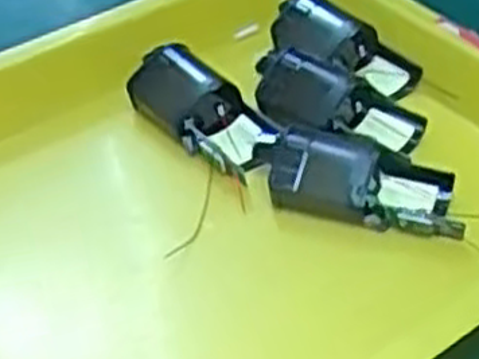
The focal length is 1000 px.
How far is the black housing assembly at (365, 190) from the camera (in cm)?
42.8
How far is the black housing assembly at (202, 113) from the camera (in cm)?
46.3
